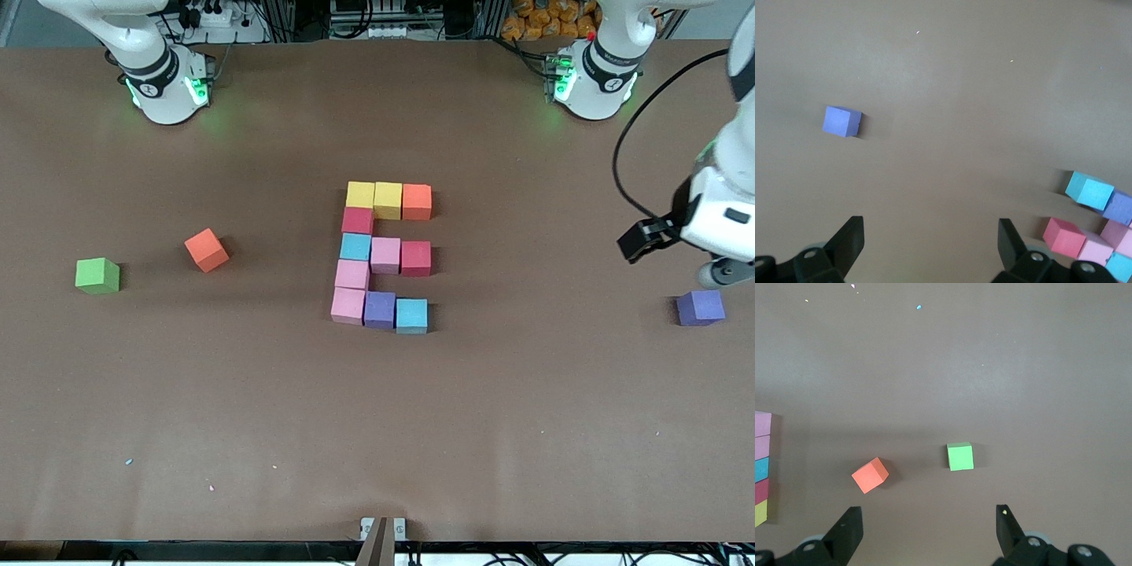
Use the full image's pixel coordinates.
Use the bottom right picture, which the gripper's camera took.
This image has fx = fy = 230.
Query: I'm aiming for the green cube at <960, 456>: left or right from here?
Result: right
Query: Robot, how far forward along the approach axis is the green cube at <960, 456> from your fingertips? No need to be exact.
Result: 16 inches
